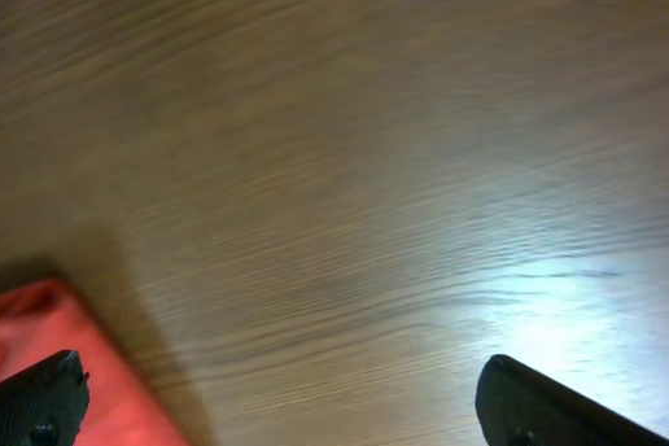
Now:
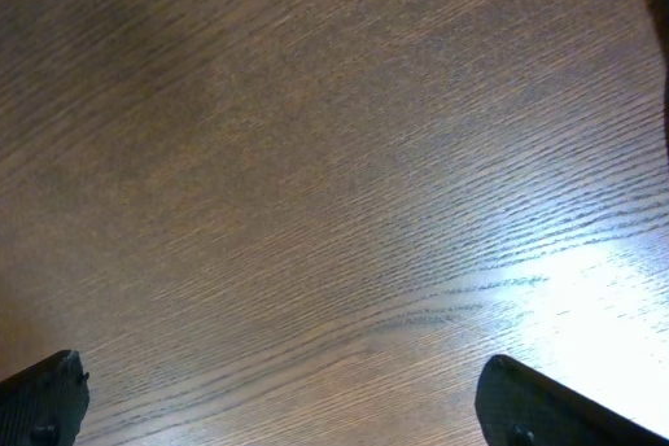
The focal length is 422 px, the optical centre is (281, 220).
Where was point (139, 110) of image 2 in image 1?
[241, 35]
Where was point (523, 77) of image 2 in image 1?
[648, 65]
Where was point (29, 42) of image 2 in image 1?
out of view
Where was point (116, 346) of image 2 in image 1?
[161, 288]
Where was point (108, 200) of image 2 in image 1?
[186, 128]
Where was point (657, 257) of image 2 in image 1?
out of view
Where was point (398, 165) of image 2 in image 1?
[500, 137]
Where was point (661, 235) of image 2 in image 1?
out of view
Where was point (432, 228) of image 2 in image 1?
[519, 208]
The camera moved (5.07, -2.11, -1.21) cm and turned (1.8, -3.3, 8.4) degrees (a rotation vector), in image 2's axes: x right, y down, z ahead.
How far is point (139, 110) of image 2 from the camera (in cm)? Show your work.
Same point in image 1: (241, 35)
Lens distortion: small
Corrected for the turn = (241, 35) rotated by (-1.8, 3.3, -8.4) degrees = (241, 57)
Shift in x = 241 - 139 = 102 px
Pixels from centre = 241 - 281 = -40 px
Depth = (focal length * move right - pixels from centre * move ahead) / shift = (422 * 5.07 - (-40) * (-1.21)) / 102 = (2139.54 - 48.4) / 102 = 2091.14 / 102 = 20.5 cm
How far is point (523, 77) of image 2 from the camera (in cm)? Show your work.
Same point in image 1: (648, 65)
Lens distortion: small
Corrected for the turn = (648, 65) rotated by (-1.8, 3.3, -8.4) degrees = (660, 17)
Shift in x = 660 - 523 = 137 px
Pixels from centre = 660 - 281 = 379 px
Depth = (focal length * move right - pixels from centre * move ahead) / shift = (422 * 5.07 - 379 * (-1.21)) / 137 = (2139.54 - (-458.59)) / 137 = 2598.13 / 137 = 19.0 cm
